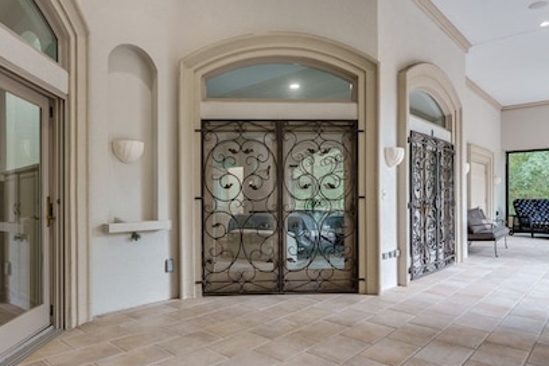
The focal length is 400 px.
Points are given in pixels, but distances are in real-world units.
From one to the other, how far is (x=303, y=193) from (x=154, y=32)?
2.27 meters

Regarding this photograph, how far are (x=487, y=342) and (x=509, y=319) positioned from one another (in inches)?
28.3

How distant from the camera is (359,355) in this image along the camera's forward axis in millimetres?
2703

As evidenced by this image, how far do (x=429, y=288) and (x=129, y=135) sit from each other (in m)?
3.73

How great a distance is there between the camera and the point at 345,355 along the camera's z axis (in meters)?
2.70

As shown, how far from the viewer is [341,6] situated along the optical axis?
445cm

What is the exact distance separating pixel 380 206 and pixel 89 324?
10.1ft

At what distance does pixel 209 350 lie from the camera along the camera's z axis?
278 centimetres

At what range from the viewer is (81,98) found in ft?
11.2

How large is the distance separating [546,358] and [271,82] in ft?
11.3

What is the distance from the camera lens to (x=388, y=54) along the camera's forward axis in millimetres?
4653

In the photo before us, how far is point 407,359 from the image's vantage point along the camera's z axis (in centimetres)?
264

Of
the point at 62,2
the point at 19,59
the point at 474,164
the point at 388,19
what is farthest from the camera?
the point at 474,164

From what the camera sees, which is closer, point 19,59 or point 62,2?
point 19,59

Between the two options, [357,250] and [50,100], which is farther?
[357,250]

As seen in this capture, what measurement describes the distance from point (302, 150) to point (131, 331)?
8.16ft

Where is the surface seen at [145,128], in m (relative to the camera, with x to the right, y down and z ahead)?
(-1.31, -0.55, 4.00)

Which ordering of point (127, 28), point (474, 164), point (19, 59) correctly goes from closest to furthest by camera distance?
point (19, 59) < point (127, 28) < point (474, 164)

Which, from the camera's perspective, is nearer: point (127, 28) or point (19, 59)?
point (19, 59)

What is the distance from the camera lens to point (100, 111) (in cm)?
356

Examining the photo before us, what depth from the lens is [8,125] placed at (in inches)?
110

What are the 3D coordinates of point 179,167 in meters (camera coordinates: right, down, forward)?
(-0.99, -0.16, 4.12)

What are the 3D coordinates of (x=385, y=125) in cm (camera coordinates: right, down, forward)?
(126, -65, 457)
